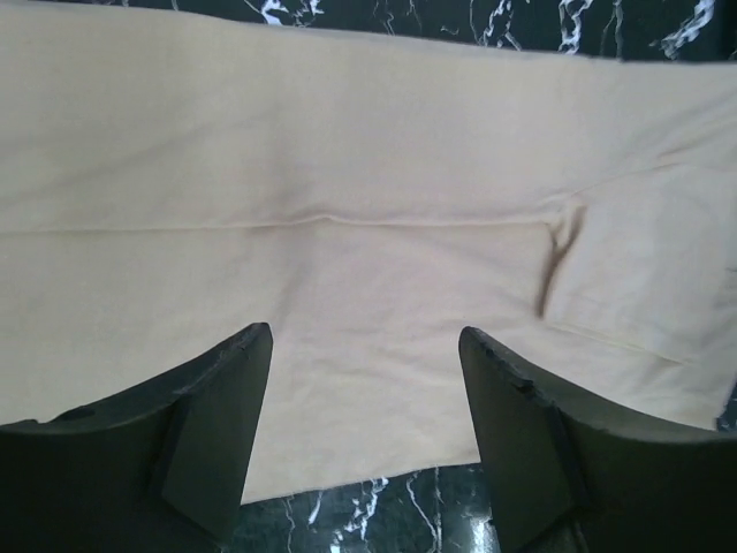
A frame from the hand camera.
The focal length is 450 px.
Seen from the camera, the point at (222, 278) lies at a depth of 11.6 in.
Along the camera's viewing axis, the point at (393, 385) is 13.2 in out.
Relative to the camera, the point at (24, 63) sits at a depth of 9.9 in.
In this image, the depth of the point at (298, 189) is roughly 11.9 in.
